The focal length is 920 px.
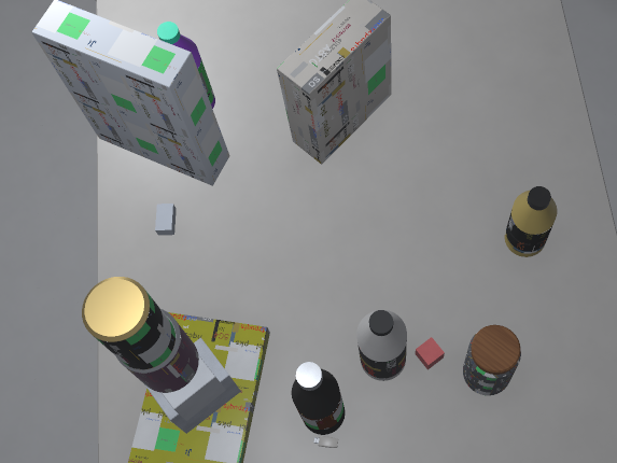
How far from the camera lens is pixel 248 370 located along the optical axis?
1280 millimetres

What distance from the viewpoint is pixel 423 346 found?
127.1 centimetres

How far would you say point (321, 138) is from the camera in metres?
1.35

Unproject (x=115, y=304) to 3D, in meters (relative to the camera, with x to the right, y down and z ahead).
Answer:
(-0.186, 0.070, 0.902)

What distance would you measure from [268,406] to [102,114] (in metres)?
0.49

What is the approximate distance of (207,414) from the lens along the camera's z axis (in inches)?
49.09

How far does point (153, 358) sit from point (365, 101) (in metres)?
0.59

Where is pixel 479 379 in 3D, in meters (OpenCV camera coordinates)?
(0.224, 0.194, 1.193)

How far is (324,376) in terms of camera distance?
3.686 ft

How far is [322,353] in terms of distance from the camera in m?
1.31

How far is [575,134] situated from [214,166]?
1.831 feet

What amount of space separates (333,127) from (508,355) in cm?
43.4

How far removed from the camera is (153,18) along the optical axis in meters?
1.55

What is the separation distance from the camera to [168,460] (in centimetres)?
124.4

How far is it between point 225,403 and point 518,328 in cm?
42.4

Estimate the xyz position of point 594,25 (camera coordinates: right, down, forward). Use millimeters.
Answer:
(704, -507, 2217)

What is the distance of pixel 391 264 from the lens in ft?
4.43
